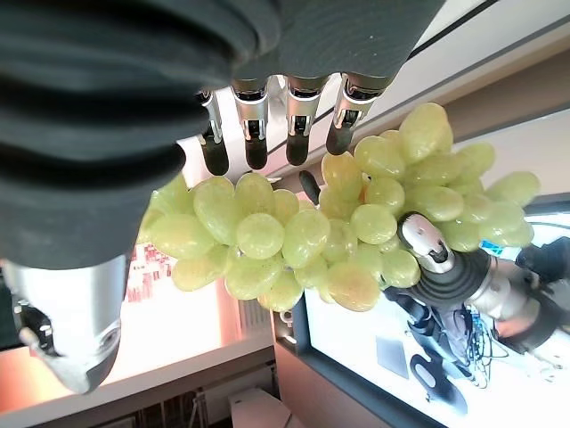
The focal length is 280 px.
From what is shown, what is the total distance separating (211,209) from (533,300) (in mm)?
243

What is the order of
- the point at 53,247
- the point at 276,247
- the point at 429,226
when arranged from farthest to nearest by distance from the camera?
the point at 429,226 > the point at 276,247 > the point at 53,247

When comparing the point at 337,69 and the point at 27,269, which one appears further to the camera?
the point at 337,69

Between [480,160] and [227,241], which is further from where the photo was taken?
[480,160]

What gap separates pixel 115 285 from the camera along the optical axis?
79 millimetres

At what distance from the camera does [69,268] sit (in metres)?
0.07

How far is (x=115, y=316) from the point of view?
0.307ft

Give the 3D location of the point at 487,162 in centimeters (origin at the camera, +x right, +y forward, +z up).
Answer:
(13.9, 18.2, 4.1)

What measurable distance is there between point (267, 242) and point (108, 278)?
2.41 inches

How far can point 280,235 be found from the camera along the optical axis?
0.12 metres

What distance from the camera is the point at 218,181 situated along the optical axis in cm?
13.8

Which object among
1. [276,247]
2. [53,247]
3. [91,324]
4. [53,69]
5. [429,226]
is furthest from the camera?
[429,226]

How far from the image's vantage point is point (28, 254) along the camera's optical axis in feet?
0.20

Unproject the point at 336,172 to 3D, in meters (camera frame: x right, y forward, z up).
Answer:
(0.039, 0.172, 0.033)

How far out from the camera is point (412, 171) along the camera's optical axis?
17.4 centimetres

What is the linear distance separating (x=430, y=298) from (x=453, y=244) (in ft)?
0.19

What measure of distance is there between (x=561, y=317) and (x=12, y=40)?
30.1 cm

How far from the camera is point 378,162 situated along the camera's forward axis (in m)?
0.17

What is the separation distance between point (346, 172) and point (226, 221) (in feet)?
0.28

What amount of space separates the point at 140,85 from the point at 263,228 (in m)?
0.08

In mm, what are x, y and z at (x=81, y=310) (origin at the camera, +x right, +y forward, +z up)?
(-55, 81, -24)

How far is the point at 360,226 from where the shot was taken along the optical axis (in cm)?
15.2
